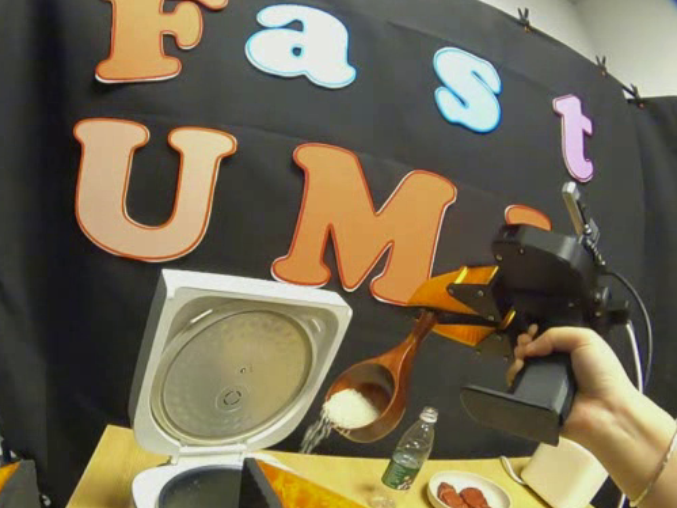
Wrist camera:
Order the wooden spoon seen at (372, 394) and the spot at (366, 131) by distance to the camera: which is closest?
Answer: wooden spoon seen at (372, 394)
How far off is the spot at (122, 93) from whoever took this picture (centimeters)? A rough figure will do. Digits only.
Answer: 74
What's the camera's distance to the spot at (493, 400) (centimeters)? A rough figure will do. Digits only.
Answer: 25
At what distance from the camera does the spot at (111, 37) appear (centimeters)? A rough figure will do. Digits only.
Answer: 72
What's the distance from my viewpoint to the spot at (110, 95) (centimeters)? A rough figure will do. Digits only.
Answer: 73
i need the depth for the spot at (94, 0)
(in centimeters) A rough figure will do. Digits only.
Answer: 70
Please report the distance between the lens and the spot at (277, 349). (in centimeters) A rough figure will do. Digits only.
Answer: 47
